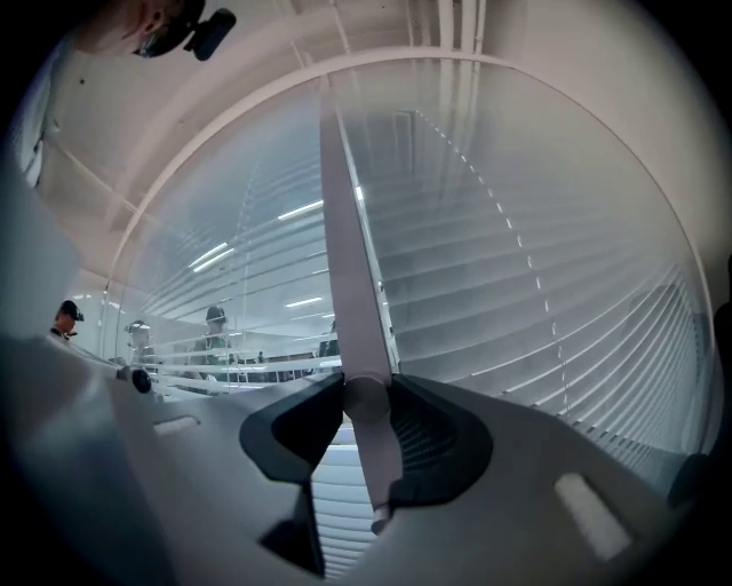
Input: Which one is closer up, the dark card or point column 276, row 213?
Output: no dark card visible
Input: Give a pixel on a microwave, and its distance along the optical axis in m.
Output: not visible
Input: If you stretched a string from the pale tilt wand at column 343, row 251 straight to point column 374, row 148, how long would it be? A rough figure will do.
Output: 0.21 m
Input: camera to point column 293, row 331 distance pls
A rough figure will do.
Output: 0.17 m
